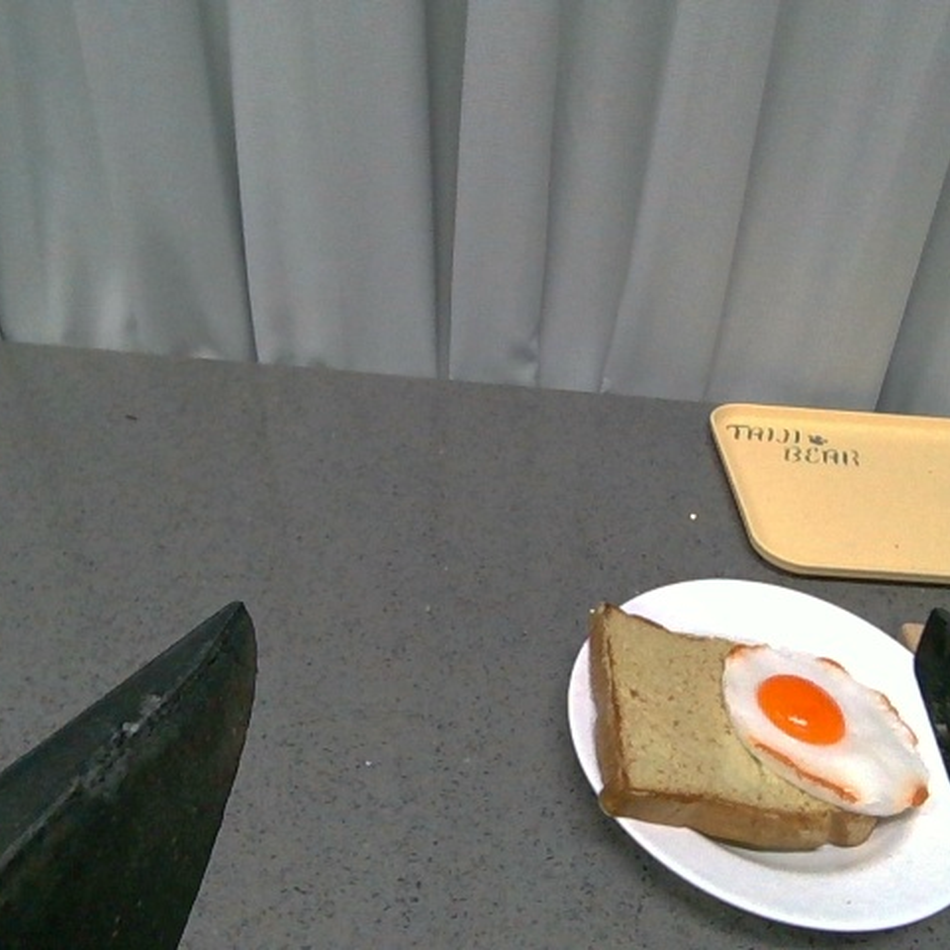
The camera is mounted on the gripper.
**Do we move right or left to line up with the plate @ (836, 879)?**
Right.

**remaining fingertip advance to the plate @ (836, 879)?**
About 5.0 in.

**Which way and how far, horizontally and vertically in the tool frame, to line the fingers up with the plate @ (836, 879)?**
5.1 in right, 9.6 in down.

